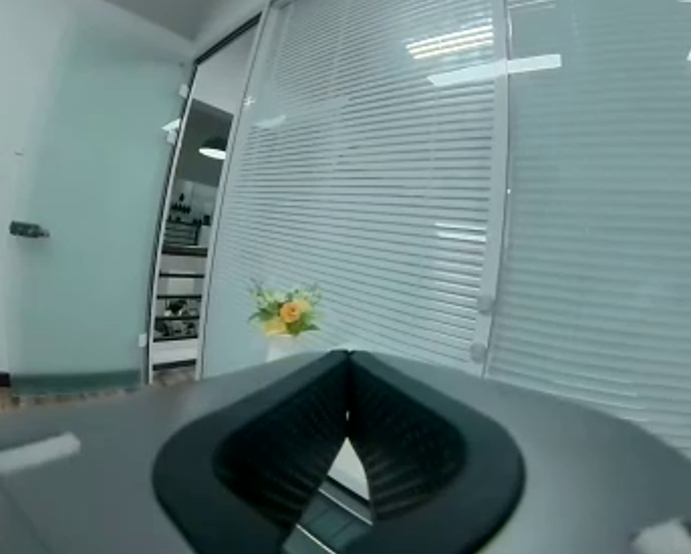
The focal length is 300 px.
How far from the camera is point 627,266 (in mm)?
398

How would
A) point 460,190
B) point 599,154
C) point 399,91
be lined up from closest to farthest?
1. point 599,154
2. point 460,190
3. point 399,91

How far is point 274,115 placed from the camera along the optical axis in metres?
1.011

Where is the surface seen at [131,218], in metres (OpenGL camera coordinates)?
(-1.374, 0.319, -1.701)

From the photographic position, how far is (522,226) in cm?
50.8

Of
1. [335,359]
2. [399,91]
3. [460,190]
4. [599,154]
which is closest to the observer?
[335,359]

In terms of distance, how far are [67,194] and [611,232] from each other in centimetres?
233.4

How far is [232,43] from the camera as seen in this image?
4.640ft

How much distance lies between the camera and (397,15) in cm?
67.1

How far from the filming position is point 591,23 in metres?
0.365

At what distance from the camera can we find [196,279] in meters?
2.184

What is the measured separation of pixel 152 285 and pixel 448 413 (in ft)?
7.312

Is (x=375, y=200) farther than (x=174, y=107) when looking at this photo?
No

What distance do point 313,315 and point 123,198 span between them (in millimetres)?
1742

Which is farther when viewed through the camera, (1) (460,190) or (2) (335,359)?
(1) (460,190)

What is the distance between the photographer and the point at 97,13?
3.731 ft

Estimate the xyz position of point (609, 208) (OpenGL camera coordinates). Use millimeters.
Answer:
(446, 93, -409)

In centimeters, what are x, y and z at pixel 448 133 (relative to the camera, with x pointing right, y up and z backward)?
(23.1, 30.9, -60.1)

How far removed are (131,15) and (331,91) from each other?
6.004 ft

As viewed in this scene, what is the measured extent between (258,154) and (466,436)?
116.5 centimetres

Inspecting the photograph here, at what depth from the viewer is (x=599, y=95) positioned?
0.390 metres

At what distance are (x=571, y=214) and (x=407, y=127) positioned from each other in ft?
1.368
